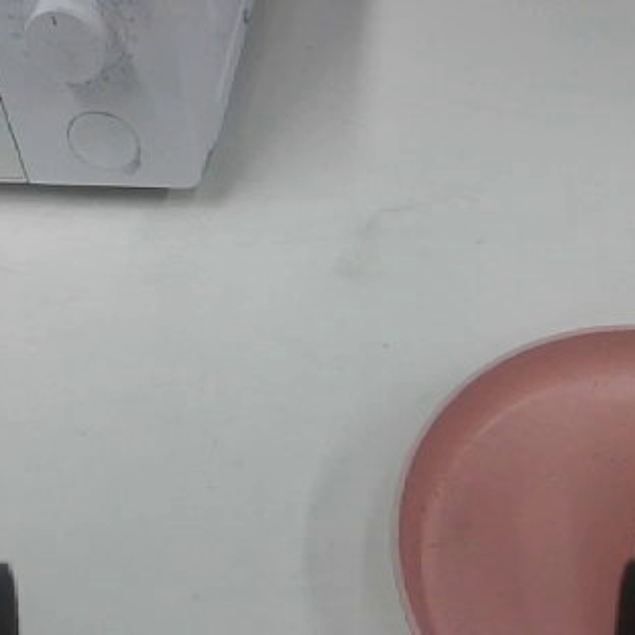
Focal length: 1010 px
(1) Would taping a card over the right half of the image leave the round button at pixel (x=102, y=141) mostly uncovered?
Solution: yes
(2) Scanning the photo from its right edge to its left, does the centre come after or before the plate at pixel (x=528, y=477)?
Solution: after
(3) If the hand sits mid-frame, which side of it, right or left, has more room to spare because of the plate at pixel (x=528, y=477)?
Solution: left
